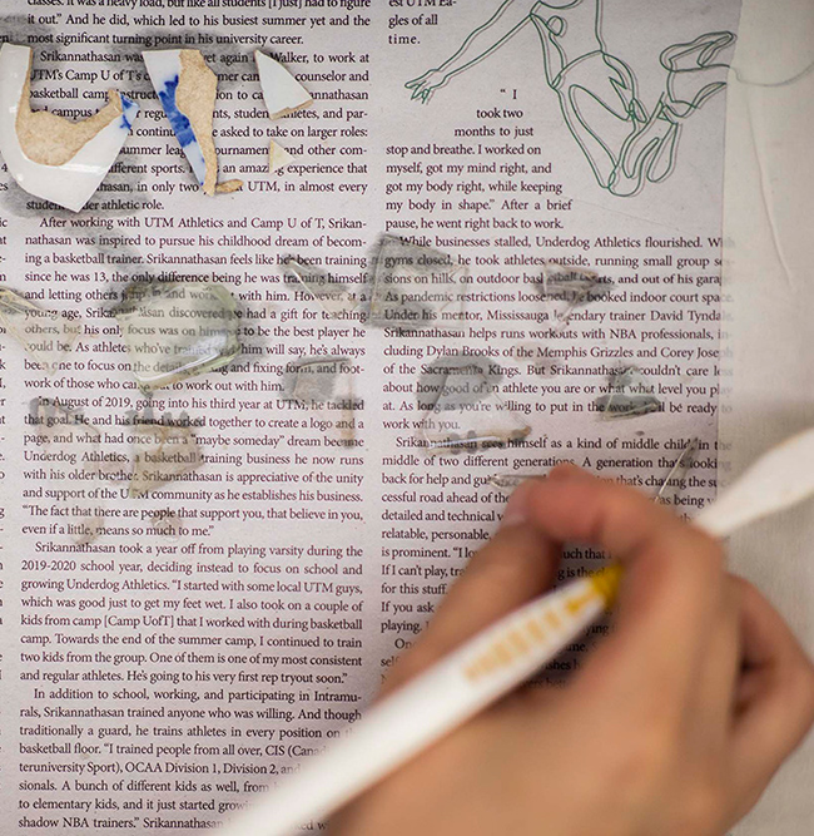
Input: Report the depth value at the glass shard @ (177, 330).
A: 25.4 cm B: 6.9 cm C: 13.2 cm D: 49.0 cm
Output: A
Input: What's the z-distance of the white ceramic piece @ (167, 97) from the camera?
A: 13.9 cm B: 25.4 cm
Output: B
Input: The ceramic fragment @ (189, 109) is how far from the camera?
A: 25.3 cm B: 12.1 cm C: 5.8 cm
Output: A
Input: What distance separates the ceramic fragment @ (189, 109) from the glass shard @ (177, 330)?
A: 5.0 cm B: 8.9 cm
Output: A
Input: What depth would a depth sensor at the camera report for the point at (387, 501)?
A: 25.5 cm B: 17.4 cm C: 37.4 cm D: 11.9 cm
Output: A
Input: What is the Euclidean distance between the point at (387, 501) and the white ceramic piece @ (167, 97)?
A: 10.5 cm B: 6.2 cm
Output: A
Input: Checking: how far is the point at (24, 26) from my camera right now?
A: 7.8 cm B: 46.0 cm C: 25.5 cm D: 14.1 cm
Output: C
